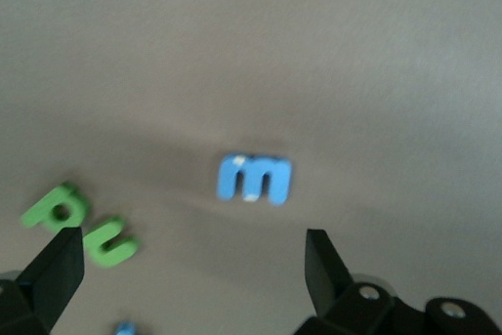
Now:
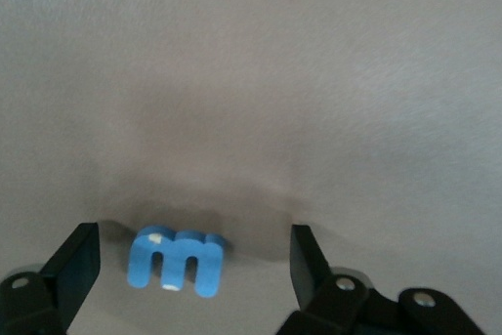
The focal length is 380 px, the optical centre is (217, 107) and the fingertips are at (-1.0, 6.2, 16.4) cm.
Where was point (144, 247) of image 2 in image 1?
[230, 167]
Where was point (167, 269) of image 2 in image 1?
[247, 184]
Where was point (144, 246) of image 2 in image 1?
[230, 167]
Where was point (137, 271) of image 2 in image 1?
[225, 187]
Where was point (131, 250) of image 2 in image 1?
[221, 170]
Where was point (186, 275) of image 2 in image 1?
[262, 188]
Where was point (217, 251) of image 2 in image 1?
[285, 169]
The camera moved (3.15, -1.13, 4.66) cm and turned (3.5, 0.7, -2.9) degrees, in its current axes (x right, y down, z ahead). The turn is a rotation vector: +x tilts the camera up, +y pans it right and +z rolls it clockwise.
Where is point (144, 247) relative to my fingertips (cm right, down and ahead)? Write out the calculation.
Match in image 1: (230, 167)
Lens distortion: small
With the camera's turn undone = (230, 167) rotated by (-3.5, -0.7, 2.9) degrees = (222, 191)
Parallax in x = 222 − 144 = 78 px
Pixels from centre = 222 − 217 = 5 px
Depth = (focal length × move right − pixels from centre × move ahead) / parallax = (380 × 3.15 − 5 × 4.66) / 78 = (1197 − 23.3) / 78 = 1173.7 / 78 = 15.0 cm
Right of the camera = (x − centre x) × depth / focal length = (144 − 217) × 15.0 / 380 = -2.9 cm
Down from the camera = (y − centre y) × depth / focal length = (247 − 107) × 15.0 / 380 = 5.5 cm
From the fingertips = (right, down, depth) − fingertips = (-2.9, 5.5, 15.0) − (-1.0, 6.2, 16.4) = (-1.9, -0.7, -1.4) cm
Between the fingers? yes
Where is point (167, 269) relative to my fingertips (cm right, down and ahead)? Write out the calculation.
Match in image 1: (247, 184)
Lens distortion: small
With the camera's turn undone = (247, 184) rotated by (-3.5, -0.7, 2.9) degrees = (238, 210)
Parallax in x = 238 − 167 = 71 px
Pixels from centre = 238 − 217 = 21 px
Depth = (focal length × move right − pixels from centre × move ahead) / parallax = (380 × 3.15 − 21 × 4.66) / 71 = (1197 − 97.86) / 71 = 1099.14 / 71 = 15.5 cm
Right of the camera = (x − centre x) × depth / focal length = (167 − 217) × 15.5 / 380 = -2.0 cm
Down from the camera = (y − centre y) × depth / focal length = (269 − 107) × 15.5 / 380 = 6.6 cm
From the fingertips = (right, down, depth) − fingertips = (-2.0, 6.6, 15.5) − (-1.0, 6.2, 16.4) = (-1.0, 0.4, -0.9) cm
Between the fingers? yes
